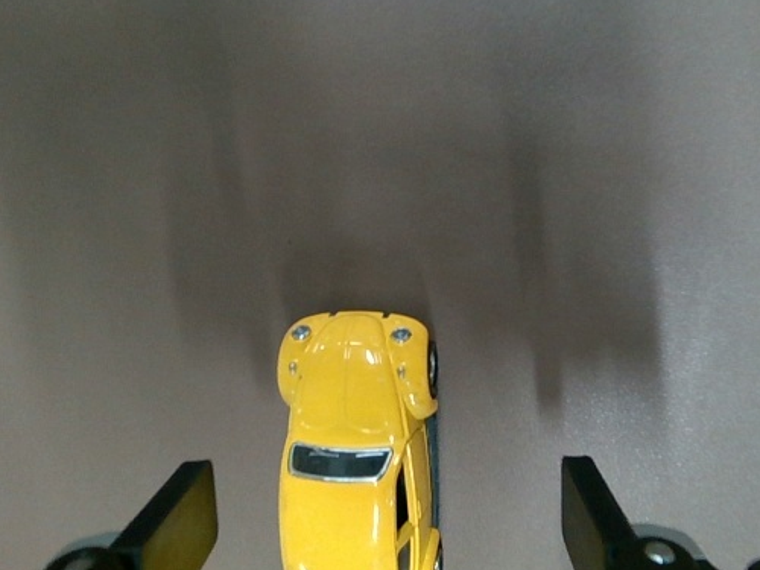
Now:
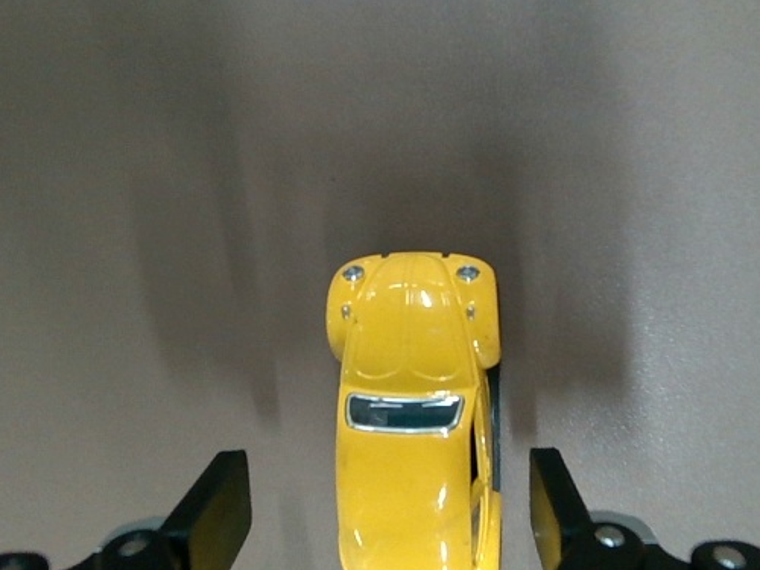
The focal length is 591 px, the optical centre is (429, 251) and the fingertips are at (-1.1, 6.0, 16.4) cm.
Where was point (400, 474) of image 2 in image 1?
[335, 518]
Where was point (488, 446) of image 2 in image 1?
[421, 488]
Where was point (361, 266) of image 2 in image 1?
[308, 326]
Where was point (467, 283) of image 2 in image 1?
[399, 345]
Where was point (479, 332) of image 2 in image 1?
[409, 389]
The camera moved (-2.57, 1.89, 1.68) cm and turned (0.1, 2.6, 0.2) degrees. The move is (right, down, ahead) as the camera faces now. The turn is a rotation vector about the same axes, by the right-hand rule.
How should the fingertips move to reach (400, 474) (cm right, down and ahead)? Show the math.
In image 1: (335, 518)
Lens distortion: small
Corrected for the turn = (335, 518) rotated by (-0.1, -2.6, -0.2) degrees = (308, 522)
Shift in x = 308 - 400 = -92 px
Pixels from centre = 308 - 429 = -121 px
Depth = (focal length * move right - pixels from centre * move ahead) / shift = (591 * (-2.57) - (-121) * 1.68) / (-92) = (-1518.87 - (-203.28)) / (-92) = -1315.59 / (-92) = 14.3 cm
Right of the camera = (x - centre x) * depth / focal length = (400 - 429) * 14.3 / 591 = -0.7 cm
Down from the camera = (y - centre y) * depth / focal length = (474 - 251) * 14.3 / 591 = 5.4 cm
Offset = (right, down, depth) - fingertips = (-0.7, 5.4, 14.3) - (-1.1, 6.0, 16.4) = (0.4, -0.6, -2.1) cm
Between the fingers? yes
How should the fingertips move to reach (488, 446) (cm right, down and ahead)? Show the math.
In image 1: (421, 488)
Lens distortion: small
Corrected for the turn = (421, 488) rotated by (-0.1, -2.6, -0.2) degrees = (395, 490)
Shift in x = 395 - 488 = -93 px
Pixels from centre = 395 - 429 = -34 px
Depth = (focal length * move right - pixels from centre * move ahead) / shift = (591 * (-2.57) - (-34) * 1.68) / (-93) = (-1518.87 - (-57.12)) / (-93) = -1461.75 / (-93) = 15.7 cm
Right of the camera = (x - centre x) * depth / focal length = (488 - 429) * 15.7 / 591 = 1.6 cm
Down from the camera = (y - centre y) * depth / focal length = (446 - 251) * 15.7 / 591 = 5.2 cm
Offset = (right, down, depth) - fingertips = (1.6, 5.2, 15.7) - (-1.1, 6.0, 16.4) = (2.7, -0.8, -0.7) cm
Between the fingers? maybe
